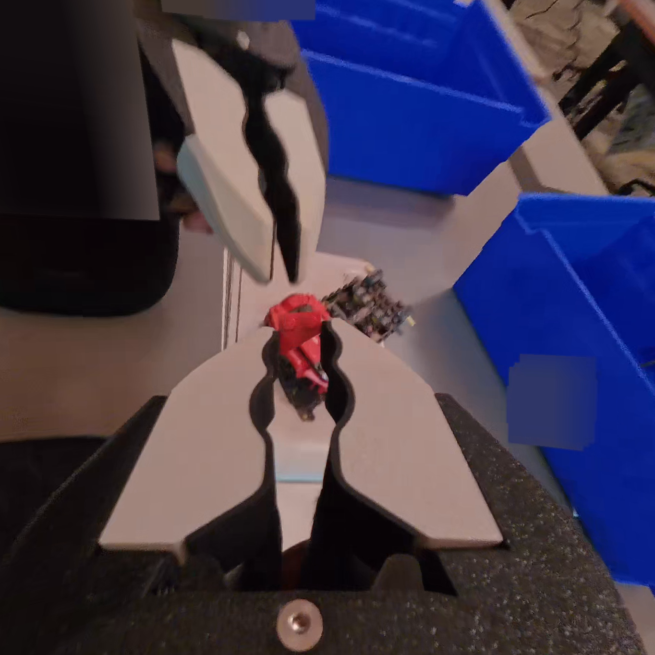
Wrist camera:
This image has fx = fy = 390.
How much distance separates the camera from the spot at (344, 412)? Spell it out.
Answer:
Nine centimetres
So how far away from us is the spot at (297, 176) in this picture? Spell it out.
Answer:
Seventeen centimetres
is the spot at (479, 417) closer than 20 centimetres to the camera
Answer yes or no.
Answer:
No
Depth of the spot at (258, 133) from the viewer? Spell it out.
Answer:
Eighteen centimetres
Who's closer to the camera, the spot at (185, 81) or the spot at (299, 518)?
Answer:
The spot at (185, 81)
